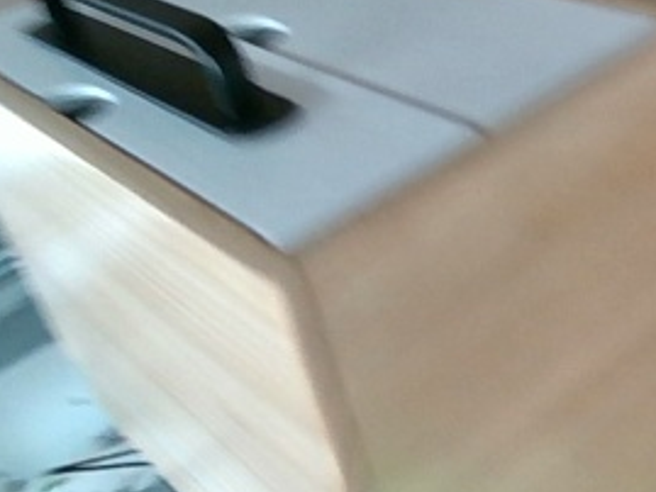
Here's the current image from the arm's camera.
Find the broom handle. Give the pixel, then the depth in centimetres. Not found.
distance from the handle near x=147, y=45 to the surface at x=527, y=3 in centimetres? Approximately 15.2 cm.
